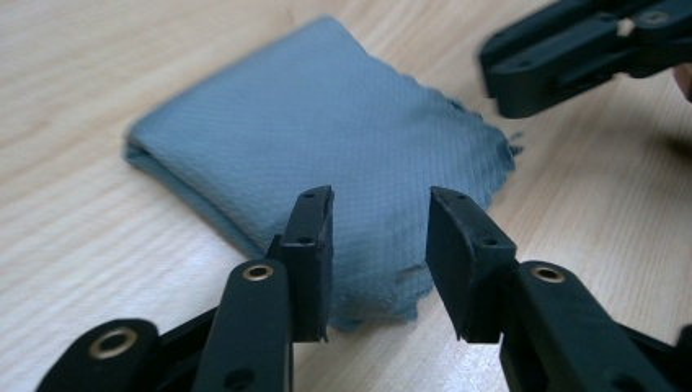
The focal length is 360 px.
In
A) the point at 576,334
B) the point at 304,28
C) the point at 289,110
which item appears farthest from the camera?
the point at 304,28

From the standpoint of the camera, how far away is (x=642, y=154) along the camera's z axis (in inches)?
7.57

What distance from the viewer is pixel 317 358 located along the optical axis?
0.112 metres

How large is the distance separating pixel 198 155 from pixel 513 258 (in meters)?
0.113

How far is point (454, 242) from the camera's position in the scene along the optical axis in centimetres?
8.0

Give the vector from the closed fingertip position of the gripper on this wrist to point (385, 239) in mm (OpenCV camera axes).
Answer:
(4, 7, 8)

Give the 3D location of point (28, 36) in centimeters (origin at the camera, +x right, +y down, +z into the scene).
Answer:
(-14.5, -7.3, 16.0)

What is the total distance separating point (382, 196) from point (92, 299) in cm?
10.2

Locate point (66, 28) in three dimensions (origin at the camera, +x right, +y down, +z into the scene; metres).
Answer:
(-0.133, -0.080, 0.167)

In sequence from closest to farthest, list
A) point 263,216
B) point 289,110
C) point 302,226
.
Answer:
point 302,226 < point 263,216 < point 289,110

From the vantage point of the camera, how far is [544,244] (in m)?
0.150

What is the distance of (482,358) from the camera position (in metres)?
0.121

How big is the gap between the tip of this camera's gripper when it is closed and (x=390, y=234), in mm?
13

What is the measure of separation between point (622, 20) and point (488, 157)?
0.068m

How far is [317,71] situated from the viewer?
0.582 feet

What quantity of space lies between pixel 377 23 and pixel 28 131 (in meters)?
0.179

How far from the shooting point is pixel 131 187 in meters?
0.131

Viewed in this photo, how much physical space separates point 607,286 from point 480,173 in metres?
0.068

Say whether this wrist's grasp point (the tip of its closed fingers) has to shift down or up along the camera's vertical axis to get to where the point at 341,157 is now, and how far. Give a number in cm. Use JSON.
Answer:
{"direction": "up", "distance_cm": 2.4}

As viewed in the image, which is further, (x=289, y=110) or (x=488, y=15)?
(x=488, y=15)

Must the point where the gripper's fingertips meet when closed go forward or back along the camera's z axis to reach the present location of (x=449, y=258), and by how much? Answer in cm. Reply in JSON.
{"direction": "back", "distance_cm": 3.1}

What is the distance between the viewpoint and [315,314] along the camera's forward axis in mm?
73

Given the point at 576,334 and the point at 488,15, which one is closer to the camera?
the point at 576,334

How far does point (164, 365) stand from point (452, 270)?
60 millimetres

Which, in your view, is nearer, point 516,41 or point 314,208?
point 314,208

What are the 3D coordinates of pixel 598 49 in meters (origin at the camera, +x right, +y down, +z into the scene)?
(0.082, -0.048, 0.114)

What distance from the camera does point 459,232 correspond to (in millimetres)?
77
